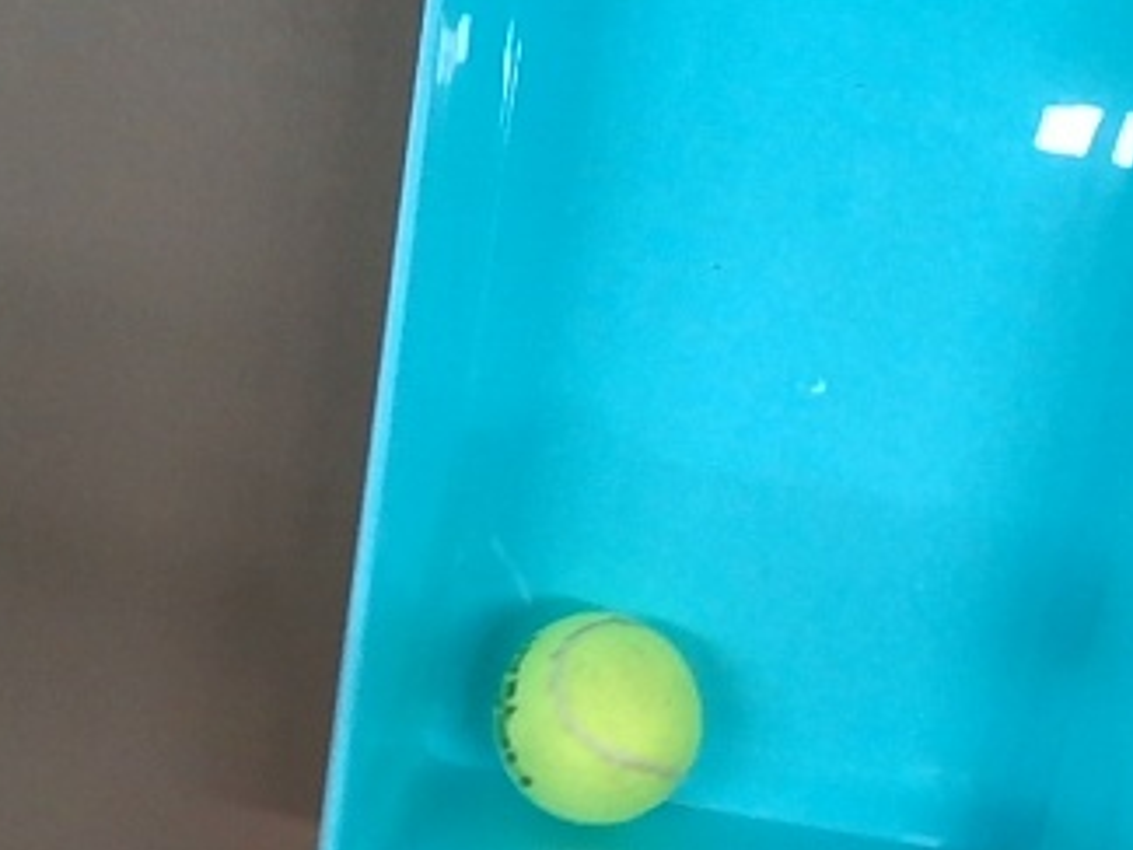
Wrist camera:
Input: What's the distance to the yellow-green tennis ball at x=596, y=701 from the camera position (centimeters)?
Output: around 40.7 centimeters
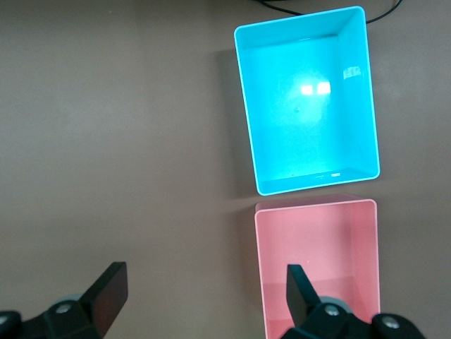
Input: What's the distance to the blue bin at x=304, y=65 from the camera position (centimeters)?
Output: around 60.1 centimeters
